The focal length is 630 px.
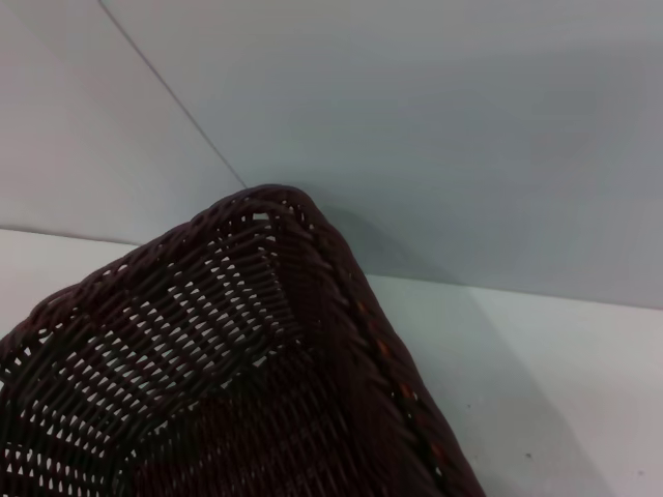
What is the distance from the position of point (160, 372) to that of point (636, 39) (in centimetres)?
27.9

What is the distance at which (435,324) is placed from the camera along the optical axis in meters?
0.331

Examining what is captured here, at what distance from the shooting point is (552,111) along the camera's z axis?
20.7cm

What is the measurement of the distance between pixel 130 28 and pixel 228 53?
0.160ft

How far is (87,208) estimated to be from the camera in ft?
1.572

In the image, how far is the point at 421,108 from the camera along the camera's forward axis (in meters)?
0.231

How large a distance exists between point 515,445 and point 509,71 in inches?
6.36

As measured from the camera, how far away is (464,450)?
0.282 meters

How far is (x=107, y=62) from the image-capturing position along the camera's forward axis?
0.974ft

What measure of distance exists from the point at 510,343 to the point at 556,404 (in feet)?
0.125

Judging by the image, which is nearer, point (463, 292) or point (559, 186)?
point (559, 186)

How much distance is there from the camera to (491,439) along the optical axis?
0.920 feet

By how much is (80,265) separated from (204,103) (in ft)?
0.963

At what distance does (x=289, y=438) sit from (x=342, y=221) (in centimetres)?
11.3

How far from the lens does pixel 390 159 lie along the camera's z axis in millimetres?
266

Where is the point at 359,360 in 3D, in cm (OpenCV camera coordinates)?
(0.8, 3.9, 22.2)

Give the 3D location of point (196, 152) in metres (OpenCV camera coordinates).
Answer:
(-0.075, -0.052, 0.333)

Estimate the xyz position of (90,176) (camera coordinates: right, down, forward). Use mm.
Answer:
(-165, -49, 421)

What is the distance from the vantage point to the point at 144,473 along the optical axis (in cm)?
33.9

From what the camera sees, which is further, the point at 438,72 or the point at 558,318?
the point at 558,318

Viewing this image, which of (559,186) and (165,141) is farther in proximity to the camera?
(165,141)
